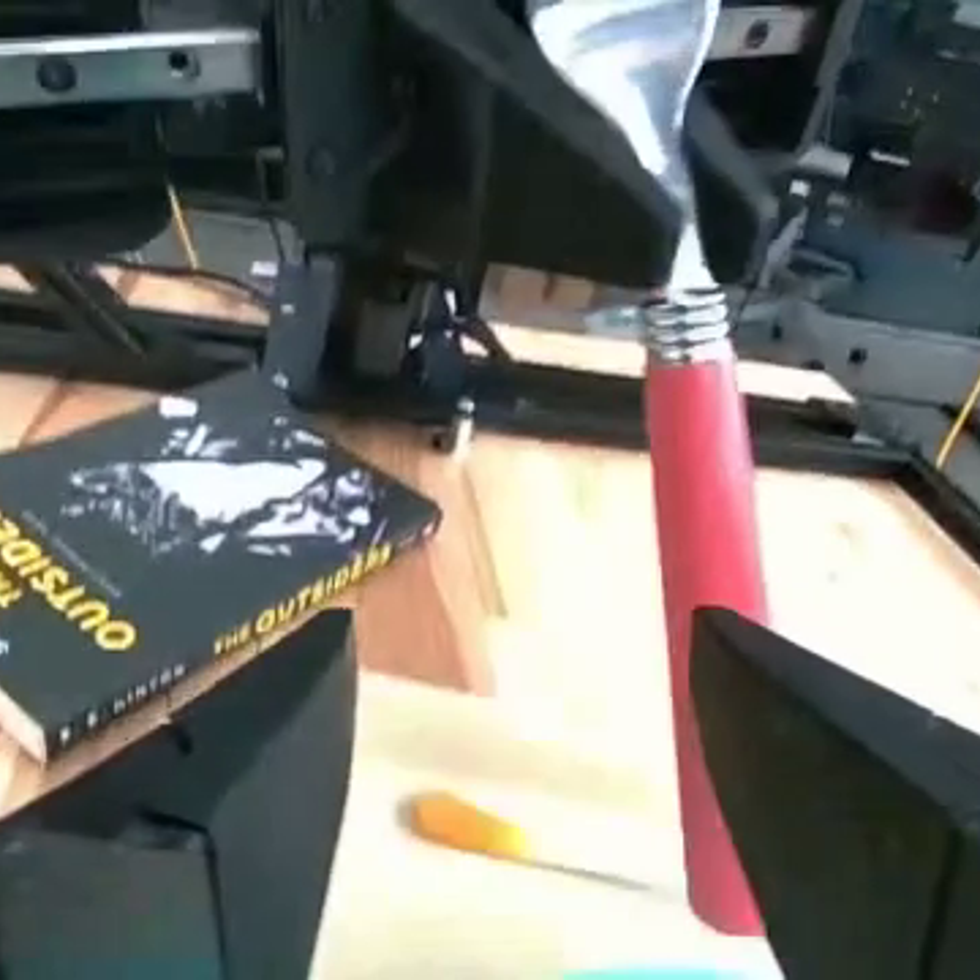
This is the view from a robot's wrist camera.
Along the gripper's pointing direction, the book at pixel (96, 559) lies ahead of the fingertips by 8 in.
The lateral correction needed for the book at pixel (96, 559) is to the left.
